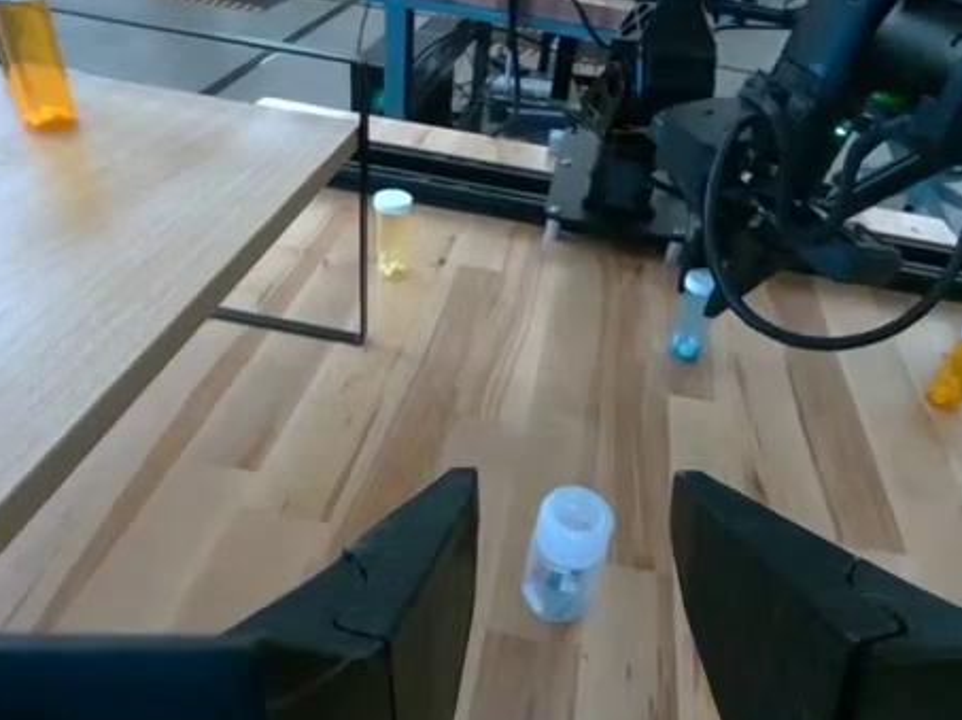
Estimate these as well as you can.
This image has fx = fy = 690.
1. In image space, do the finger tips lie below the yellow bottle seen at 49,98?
Yes.
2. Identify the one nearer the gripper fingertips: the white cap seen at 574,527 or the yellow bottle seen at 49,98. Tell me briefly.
Looks like the white cap.
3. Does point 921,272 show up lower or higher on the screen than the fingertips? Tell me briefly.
In the frame, point 921,272 appears higher than the fingertips.
